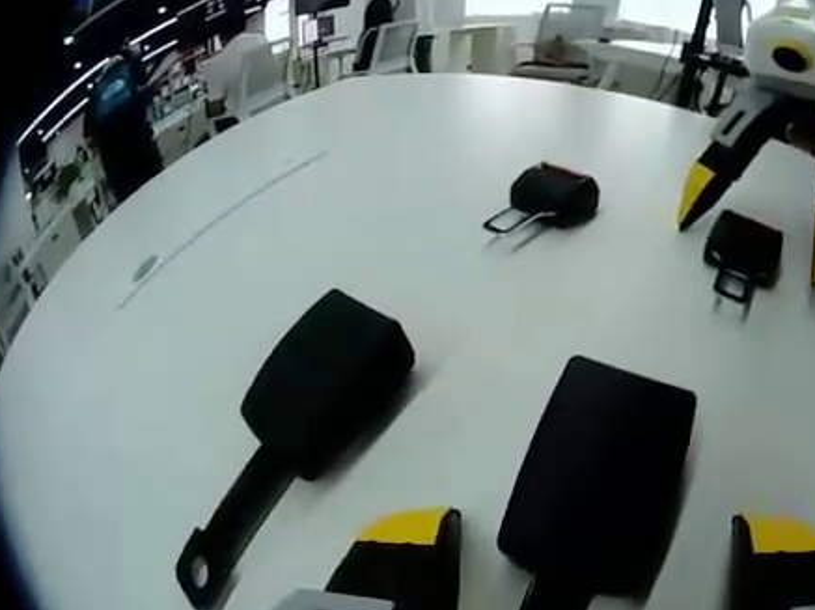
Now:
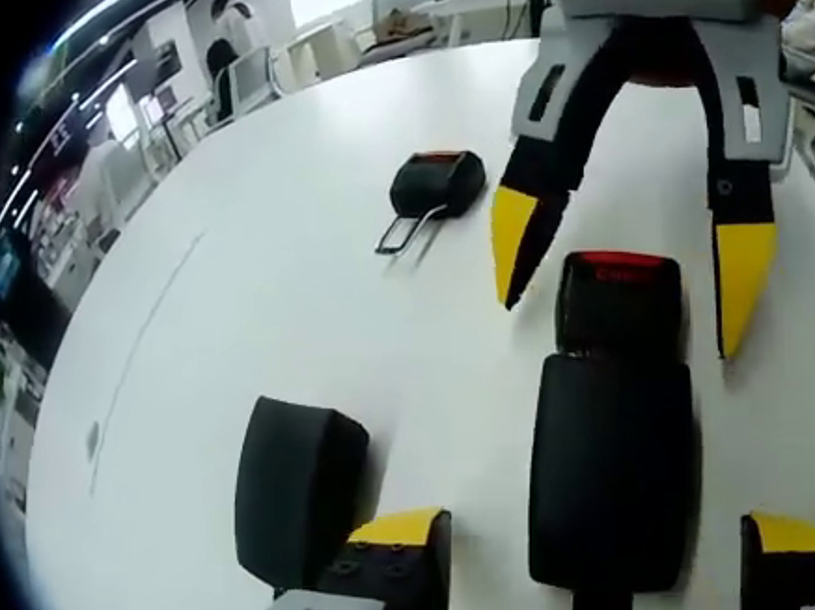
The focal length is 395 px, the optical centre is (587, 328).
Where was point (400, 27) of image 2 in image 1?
[558, 53]
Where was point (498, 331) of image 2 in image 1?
[565, 328]
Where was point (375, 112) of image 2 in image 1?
[515, 119]
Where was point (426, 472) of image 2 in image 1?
[452, 415]
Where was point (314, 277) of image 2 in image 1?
[417, 227]
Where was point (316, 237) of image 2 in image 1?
[430, 198]
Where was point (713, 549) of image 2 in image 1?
[684, 583]
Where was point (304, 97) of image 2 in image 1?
[453, 82]
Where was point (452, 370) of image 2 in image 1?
[512, 344]
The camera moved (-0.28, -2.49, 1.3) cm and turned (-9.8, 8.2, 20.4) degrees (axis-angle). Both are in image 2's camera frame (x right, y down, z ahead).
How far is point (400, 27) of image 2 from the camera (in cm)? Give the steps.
In image 1: (558, 53)
Lens distortion: too large to triangulate
Depth by eye: about 165.8 cm
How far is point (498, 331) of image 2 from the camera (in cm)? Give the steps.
In image 1: (565, 328)
Lens distortion: small
Without the rotation = (565, 328) rotated by (9.8, -8.2, -20.4) degrees = (497, 279)
Parallax in y = 279 - 331 = -52 px
Pixels from centre = 279 - 328 = -49 px
Depth = (focal length * move down - pixels from centre * move ahead) / parallax = (395 * (-2.49) - (-49) * 1.3) / (-52) = (-983.55 - (-63.7)) / (-52) = -919.85 / (-52) = 17.7 cm
